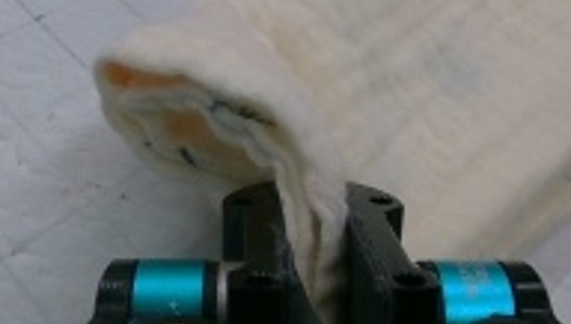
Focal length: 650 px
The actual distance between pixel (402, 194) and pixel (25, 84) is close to 0.082 metres.
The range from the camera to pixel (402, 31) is 0.144 metres.
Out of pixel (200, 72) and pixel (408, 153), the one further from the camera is pixel (408, 153).
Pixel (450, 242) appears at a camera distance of 0.109 metres.
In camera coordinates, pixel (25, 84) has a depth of 0.135 metres.
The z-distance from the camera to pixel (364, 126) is 0.124 metres.
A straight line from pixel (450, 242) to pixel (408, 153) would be 0.021 metres long.
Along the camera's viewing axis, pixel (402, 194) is 0.116 metres out.
